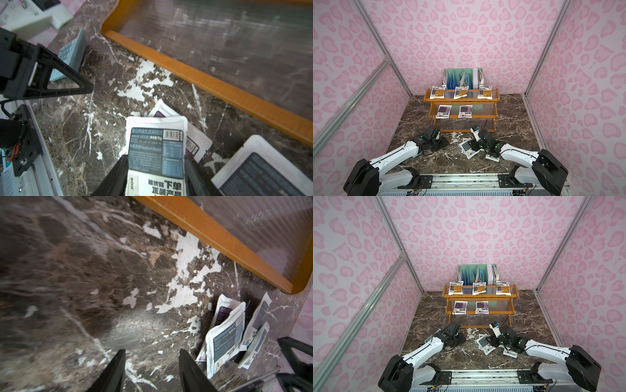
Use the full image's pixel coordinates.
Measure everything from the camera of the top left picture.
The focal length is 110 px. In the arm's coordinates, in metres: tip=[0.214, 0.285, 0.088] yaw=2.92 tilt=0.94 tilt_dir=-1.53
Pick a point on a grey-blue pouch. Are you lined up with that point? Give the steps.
Grey-blue pouch: at (155, 139)
Where the gripper would land if lowered straight down: (169, 158)
Gap right in the picture ≈ -0.018 m
Gap up in the picture ≈ 0.023 m
Picture right, in the arm's axes = (cos(yaw), sin(yaw)) = (cos(2.92), sin(2.92)) = (-0.976, 0.220)
Picture up, in the arm's axes = (-sin(yaw), cos(yaw)) = (-0.220, -0.976)
Move = gap right · picture right + gap up · picture up = -0.018 · (-0.976, 0.220) + 0.023 · (-0.220, -0.976) = (0.013, -0.026) m
New position = tip + move = (0.214, 0.285) + (0.013, -0.026) = (0.227, 0.259) m
Length of the move = √(0.013² + (-0.026)²) = 0.029 m
Lined up (within 0.02 m)? 0.029 ≥ 0.02, so no
